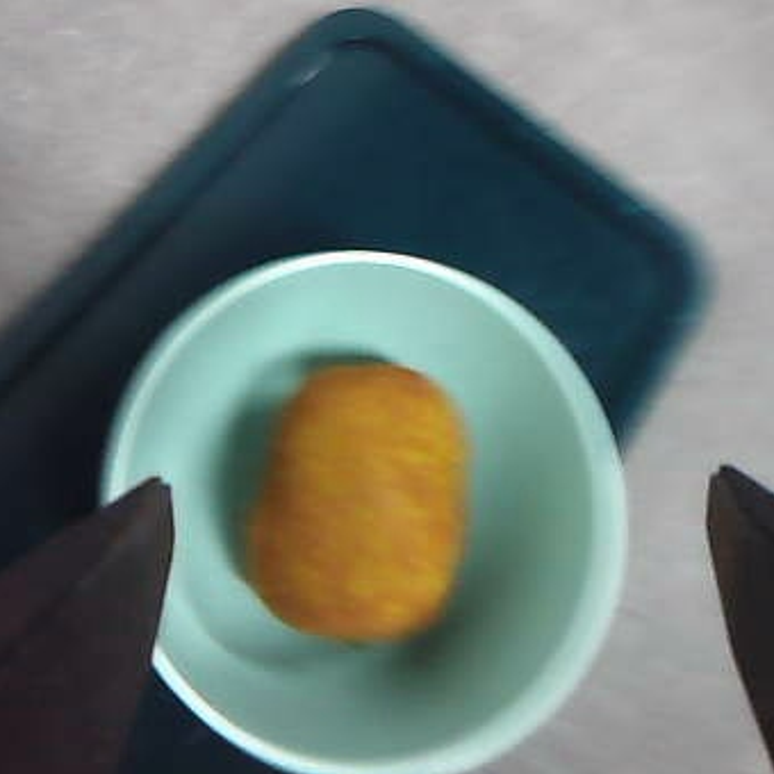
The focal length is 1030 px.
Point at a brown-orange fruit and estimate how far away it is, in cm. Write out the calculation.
Location: (358, 504)
Edge pixels: (323, 635), (406, 368)
Size in pixels = sqrt((406 - 323)^2 + (635 - 368)^2) = 280 px
Physical size ≈ 7.1 cm
Depth = focal length * physical size / size in pixels = 1030 * 7.1 / 280 = 26.1 cm
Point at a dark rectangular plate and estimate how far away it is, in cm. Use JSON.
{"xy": [358, 140], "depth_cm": 34.2}
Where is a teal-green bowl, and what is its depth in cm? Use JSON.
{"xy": [545, 620], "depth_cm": 25.8}
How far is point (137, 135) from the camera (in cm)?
32.7
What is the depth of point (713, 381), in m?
0.342
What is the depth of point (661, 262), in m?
0.350
